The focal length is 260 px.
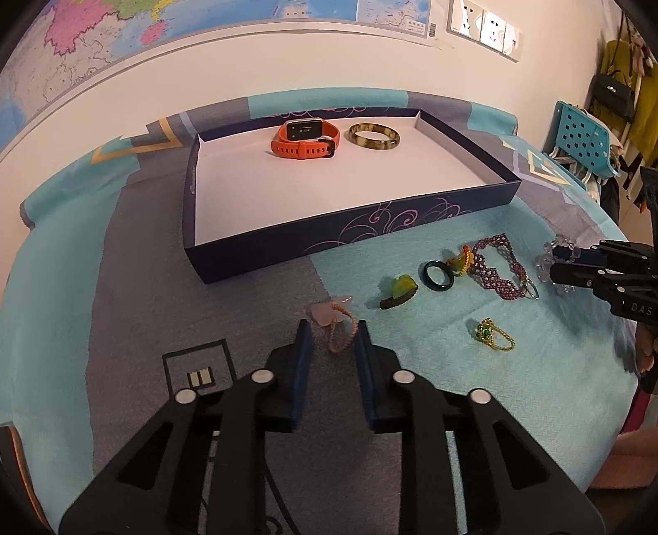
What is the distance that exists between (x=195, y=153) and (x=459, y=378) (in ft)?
0.90

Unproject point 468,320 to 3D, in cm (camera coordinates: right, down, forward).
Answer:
(8.3, 3.2, 13.4)

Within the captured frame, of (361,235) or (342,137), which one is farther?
(342,137)

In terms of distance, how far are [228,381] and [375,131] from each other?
12.22 inches

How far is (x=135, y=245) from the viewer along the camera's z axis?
15.9cm

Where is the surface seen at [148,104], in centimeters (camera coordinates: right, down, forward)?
(-23.9, -21.4, 22.0)

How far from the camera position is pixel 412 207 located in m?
0.16

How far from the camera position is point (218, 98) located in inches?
10.29

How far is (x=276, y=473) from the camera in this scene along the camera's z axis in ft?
0.27

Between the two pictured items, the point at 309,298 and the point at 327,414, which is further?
the point at 309,298

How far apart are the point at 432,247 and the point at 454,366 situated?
85 millimetres

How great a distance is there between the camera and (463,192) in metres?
0.17

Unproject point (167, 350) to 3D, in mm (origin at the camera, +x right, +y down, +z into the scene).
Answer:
(-88, 46, 114)

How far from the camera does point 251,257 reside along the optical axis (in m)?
0.14

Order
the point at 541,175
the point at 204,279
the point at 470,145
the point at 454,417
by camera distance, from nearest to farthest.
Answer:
the point at 454,417, the point at 204,279, the point at 470,145, the point at 541,175

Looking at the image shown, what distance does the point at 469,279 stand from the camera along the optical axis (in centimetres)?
15.3

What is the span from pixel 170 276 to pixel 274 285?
7.3 cm

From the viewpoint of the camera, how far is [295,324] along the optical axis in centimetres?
13.1

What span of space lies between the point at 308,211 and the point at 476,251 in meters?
0.13

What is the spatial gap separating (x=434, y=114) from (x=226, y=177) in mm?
380

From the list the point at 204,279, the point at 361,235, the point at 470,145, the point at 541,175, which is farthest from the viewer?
the point at 541,175

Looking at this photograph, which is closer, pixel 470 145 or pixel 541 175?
pixel 470 145

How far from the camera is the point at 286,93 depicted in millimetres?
285
